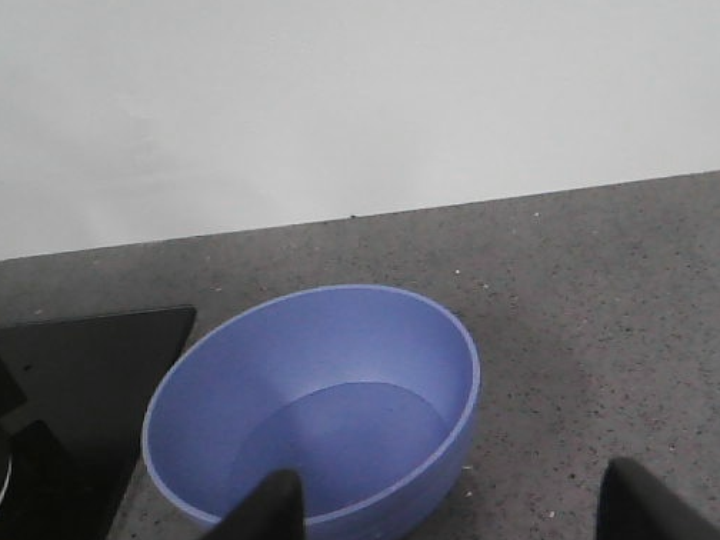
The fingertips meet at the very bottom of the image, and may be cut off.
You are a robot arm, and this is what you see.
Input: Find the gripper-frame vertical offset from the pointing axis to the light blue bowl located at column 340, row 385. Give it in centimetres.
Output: 10.1 cm down
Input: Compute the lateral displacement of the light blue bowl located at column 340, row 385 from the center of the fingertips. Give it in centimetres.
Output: 6.2 cm left
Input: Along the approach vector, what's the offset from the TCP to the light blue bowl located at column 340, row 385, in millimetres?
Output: ~262 mm
